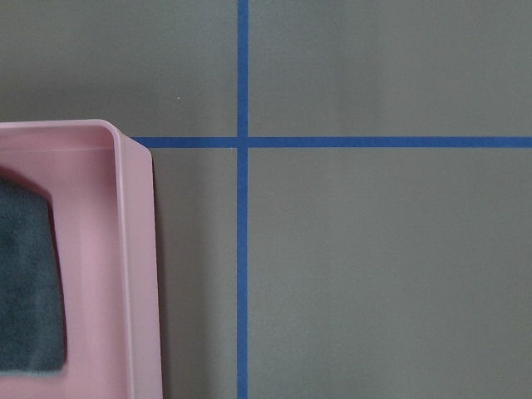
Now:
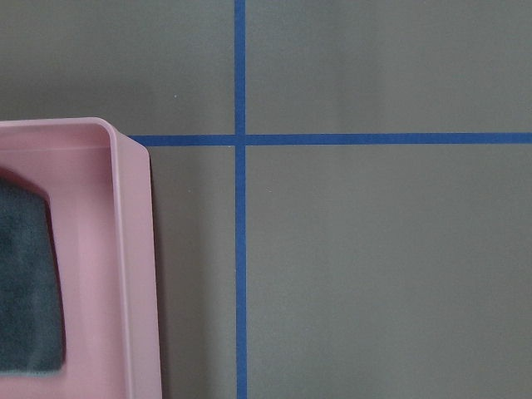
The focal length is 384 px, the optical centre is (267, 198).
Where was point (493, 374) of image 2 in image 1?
[492, 377]
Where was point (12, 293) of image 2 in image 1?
[14, 293]
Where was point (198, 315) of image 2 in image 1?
[199, 316]
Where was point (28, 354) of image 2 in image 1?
[30, 354]
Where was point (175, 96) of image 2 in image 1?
[178, 98]
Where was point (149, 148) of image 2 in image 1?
[151, 149]
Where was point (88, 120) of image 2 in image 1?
[92, 122]
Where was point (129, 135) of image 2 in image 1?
[131, 137]
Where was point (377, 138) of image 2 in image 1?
[379, 141]
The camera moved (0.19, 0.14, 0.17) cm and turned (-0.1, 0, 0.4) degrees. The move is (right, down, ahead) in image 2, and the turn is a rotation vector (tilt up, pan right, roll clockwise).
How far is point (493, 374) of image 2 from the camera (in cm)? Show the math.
Match in image 1: (492, 377)
Lens distortion: small
Without the rotation = (492, 377) rotated by (0.1, 0, -0.4) degrees = (493, 375)
Disparity in y = 375 - 374 = 1 px, too small to triangulate
Depth by eye ≈ 37.1 cm
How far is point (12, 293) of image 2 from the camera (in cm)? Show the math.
Match in image 1: (14, 293)
Lens distortion: small
Without the rotation = (14, 293) rotated by (0.1, 0, -0.4) degrees = (15, 294)
Disparity in x = 15 - 12 = 3 px, too small to triangulate
Depth by eye ≈ 35.9 cm
